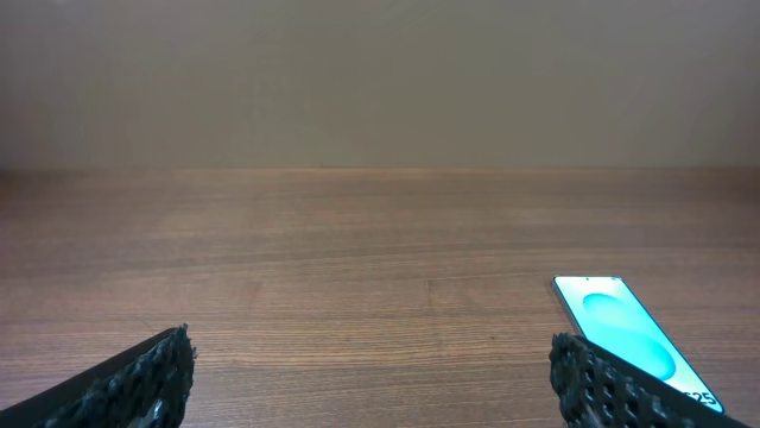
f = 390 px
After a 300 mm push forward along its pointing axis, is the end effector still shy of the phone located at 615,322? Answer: no
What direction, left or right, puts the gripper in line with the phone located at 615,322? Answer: I'm going with right.
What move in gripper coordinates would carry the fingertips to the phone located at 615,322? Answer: It's 207 mm right, 161 mm down and 190 mm forward in the gripper's frame.
